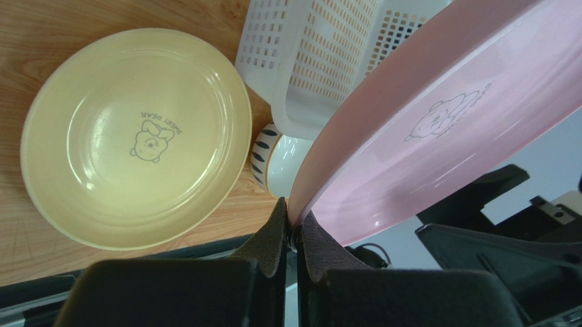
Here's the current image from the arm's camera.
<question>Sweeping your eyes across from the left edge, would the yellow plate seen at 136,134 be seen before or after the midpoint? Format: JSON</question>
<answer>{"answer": "before"}</answer>
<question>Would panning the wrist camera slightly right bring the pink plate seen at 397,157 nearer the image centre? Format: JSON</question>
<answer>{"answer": "yes"}</answer>
